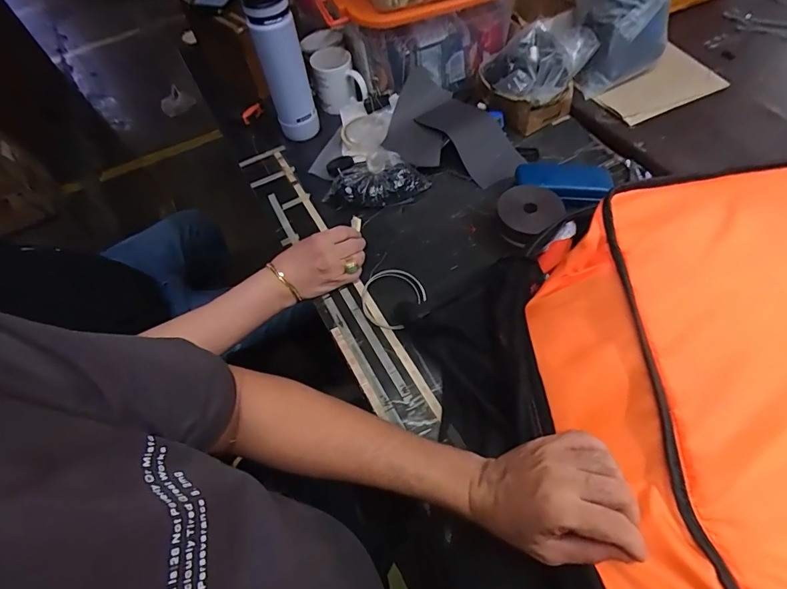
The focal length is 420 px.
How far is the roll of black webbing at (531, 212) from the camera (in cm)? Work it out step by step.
Edge pixels: (501, 235), (556, 194)
Actual span ≈ 10.4 cm
Span in pixels = √((556 − 501)² + (235 − 194)²) = 69 px
Distance from the camera = focal length × actual span ÷ span in pixels = 420 × 10.4 ÷ 69 = 63.3 cm
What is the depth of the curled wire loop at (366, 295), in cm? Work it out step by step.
Edge pixels: (361, 299), (426, 299)
Actual span ≈ 9.7 cm
Span in pixels = 426 − 361 = 65 px
Distance from the camera = focal length × actual span ÷ span in pixels = 420 × 9.7 ÷ 65 = 62.7 cm
